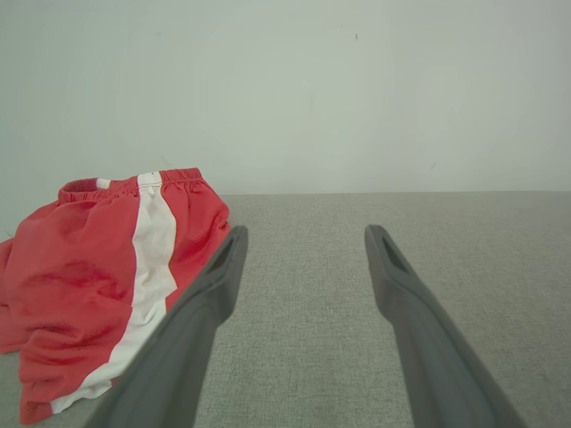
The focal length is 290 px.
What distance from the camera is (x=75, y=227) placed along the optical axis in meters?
0.27

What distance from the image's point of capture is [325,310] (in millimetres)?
248

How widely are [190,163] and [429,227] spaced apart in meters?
0.51

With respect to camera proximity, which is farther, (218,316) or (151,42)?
(151,42)

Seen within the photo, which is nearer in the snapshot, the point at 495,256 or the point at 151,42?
the point at 495,256

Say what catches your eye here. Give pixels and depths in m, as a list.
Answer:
- garment [88, 286]: 0.243 m

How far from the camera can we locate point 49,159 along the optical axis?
2.188 ft

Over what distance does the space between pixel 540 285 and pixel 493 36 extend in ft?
1.64

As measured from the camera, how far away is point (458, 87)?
55.3 cm

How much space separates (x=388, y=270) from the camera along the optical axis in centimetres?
8.2

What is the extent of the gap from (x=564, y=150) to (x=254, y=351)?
78.0cm

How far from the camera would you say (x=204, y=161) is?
65.0 centimetres

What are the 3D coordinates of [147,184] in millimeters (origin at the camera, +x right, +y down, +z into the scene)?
(-152, -32, 327)

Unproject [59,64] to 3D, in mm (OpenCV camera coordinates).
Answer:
(-444, -295, 581)

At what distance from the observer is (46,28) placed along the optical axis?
0.56 metres

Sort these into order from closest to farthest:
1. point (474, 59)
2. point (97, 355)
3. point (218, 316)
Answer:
point (218, 316) < point (97, 355) < point (474, 59)

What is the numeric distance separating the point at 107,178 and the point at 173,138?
193mm

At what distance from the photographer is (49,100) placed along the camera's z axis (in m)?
0.61
